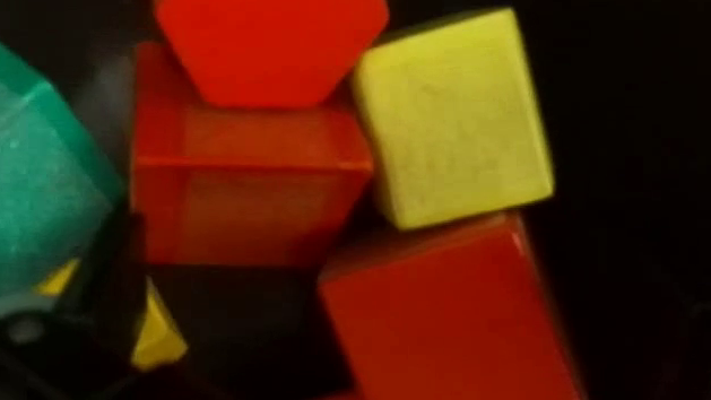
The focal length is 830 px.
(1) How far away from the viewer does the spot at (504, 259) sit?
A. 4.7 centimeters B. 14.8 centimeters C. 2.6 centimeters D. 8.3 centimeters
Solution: B.
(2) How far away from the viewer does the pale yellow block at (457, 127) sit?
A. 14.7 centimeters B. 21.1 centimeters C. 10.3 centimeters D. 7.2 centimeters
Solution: A.
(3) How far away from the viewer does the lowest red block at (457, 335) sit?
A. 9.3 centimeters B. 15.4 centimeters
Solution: B.
